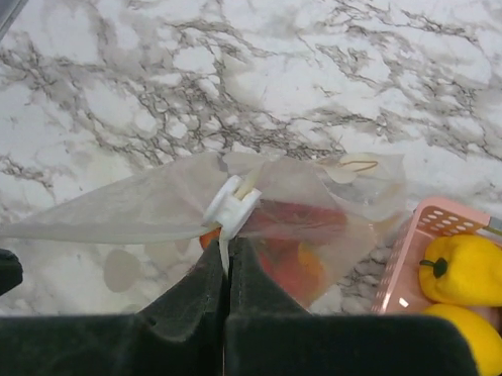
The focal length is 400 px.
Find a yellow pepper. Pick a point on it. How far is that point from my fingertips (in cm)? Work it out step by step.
Where the fingertips would meet: pixel (235, 246), depth ≈ 14.9 cm
Yellow pepper: pixel (466, 271), depth ≈ 36.9 cm
Forward = object depth − fingertip depth = 36.9 − 14.9 = 22.0 cm
Right of the fingertips ≈ 20.9 cm
Down from the fingertips ≈ 5.3 cm
Total distance = √(forward² + right² + down²) = √(22.0² + 20.9² + 5.3²) = 30.8 cm
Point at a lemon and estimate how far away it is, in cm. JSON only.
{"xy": [488, 348], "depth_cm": 36.2}
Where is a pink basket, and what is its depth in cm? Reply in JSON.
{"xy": [439, 216], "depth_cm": 39.2}
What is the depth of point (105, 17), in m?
0.54
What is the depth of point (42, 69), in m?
0.53
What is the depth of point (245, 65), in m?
0.51
